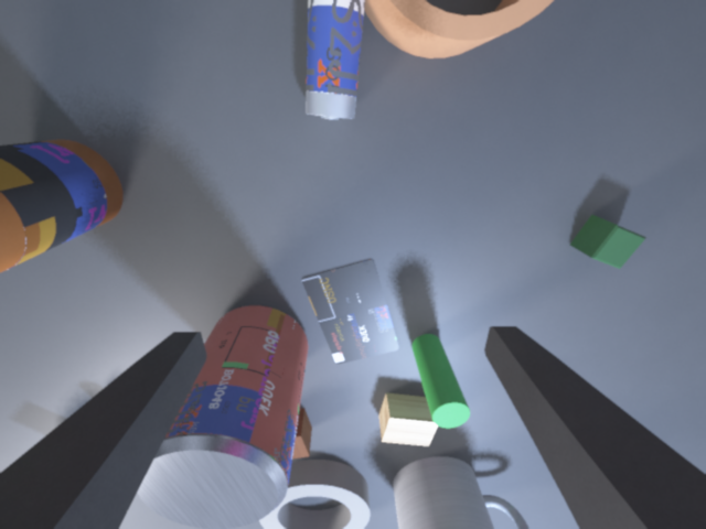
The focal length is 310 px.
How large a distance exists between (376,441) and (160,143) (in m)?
0.307

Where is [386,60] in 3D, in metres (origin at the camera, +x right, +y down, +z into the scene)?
(0.018, -0.109, 0.166)

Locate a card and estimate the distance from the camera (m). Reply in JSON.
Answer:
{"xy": [352, 311], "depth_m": 0.237}

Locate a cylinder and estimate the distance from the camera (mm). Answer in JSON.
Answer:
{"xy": [439, 382], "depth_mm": 206}

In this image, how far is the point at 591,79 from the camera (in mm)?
173

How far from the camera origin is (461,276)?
22.7cm

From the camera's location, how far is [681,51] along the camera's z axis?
0.552ft

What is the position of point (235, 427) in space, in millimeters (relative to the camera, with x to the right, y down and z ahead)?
(-54, 75, 144)

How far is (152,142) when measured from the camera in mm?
181

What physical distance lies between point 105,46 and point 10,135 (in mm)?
79

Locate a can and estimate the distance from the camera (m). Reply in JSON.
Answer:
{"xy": [234, 425], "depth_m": 0.144}

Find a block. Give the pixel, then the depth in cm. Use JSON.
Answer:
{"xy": [607, 241], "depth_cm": 19.2}

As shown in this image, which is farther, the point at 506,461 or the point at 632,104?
the point at 506,461

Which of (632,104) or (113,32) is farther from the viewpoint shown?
(632,104)

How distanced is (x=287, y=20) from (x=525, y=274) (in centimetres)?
21.8

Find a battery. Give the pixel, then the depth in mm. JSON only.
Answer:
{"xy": [333, 57], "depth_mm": 143}

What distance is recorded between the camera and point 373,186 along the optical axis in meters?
0.196

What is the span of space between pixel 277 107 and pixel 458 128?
0.105m

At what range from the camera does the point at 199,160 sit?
0.186m

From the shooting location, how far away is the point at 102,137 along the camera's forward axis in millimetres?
179

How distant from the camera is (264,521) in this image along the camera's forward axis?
0.323m

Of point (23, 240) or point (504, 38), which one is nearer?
point (23, 240)
